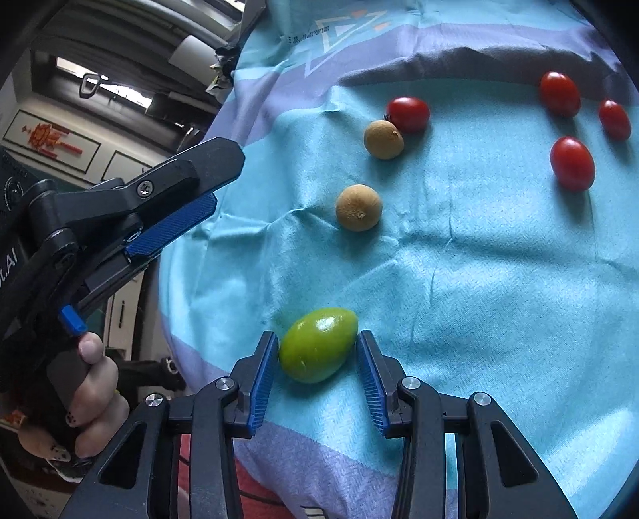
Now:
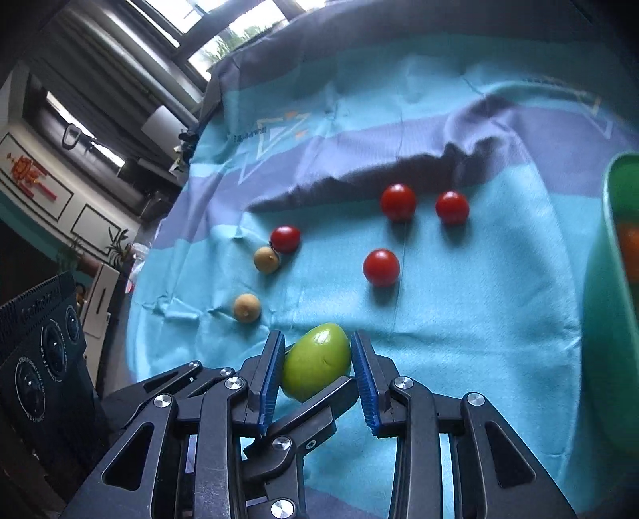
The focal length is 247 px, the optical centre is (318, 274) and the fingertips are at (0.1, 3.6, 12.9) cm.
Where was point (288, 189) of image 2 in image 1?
[401, 58]
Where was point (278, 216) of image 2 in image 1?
[391, 88]
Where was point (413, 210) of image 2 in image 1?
[579, 107]
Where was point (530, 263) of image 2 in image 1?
out of view
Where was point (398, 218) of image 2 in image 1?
[563, 112]
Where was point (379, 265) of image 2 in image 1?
[574, 157]
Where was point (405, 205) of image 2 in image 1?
[570, 97]
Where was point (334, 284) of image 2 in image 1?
[502, 178]
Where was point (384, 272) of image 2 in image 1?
[581, 169]
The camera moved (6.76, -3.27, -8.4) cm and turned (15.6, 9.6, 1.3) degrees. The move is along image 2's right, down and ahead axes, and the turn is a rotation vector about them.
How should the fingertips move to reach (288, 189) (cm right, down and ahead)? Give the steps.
Match in image 1: (401, 58)
Lens distortion: too large to triangulate
Depth ~ 25.8 cm
Right of the camera ~ -3.3 cm
Down from the camera ~ -9.3 cm
Offset = (right, down, depth) - fingertips = (-3.3, -9.3, 25.8) - (0.1, 3.6, 12.9) = (-3.4, -12.9, 12.9) cm
If I closed now, would that point be between the fingertips? no
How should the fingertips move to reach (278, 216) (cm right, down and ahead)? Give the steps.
Match in image 1: (391, 88)
Lens distortion: too large to triangulate
Depth ~ 26.3 cm
Right of the camera = (x - centre x) * depth / focal length = (278 - 318) * 26.3 / 247 = -4.3 cm
Down from the camera = (y - centre y) * depth / focal length = (216 - 274) * 26.3 / 247 = -6.2 cm
Offset = (right, down, depth) - fingertips = (-4.3, -6.2, 26.3) - (0.1, 3.6, 12.9) = (-4.4, -9.8, 13.4) cm
If I closed now, would that point be between the fingertips? no
